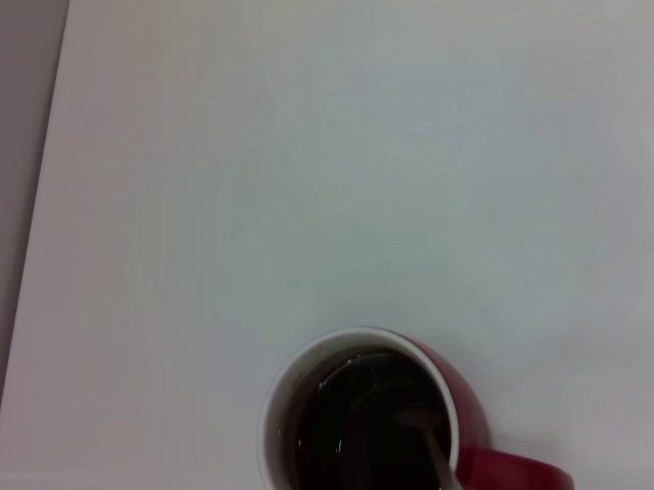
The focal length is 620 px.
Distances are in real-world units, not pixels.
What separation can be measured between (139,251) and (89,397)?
9.2 centimetres

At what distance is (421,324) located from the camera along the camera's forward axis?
1.063 feet

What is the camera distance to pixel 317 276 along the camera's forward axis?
1.153 ft

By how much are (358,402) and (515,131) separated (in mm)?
172

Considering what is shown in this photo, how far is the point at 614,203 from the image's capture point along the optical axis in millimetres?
316

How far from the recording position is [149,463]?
344mm

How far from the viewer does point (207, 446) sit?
0.337m

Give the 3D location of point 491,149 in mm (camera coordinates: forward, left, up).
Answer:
(346, -95, 54)

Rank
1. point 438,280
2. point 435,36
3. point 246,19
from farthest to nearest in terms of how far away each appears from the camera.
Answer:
point 246,19, point 435,36, point 438,280

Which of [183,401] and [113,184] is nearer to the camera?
[183,401]

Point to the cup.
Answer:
(465, 408)

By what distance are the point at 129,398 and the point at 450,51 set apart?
10.98 inches

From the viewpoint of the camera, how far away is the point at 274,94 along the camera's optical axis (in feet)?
1.332

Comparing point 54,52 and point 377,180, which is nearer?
point 377,180

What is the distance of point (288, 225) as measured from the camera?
36.9 cm

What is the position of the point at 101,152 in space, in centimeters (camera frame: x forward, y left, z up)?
(43.5, 15.1, 6.6)

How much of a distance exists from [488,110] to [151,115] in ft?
0.741

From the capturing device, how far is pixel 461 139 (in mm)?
354
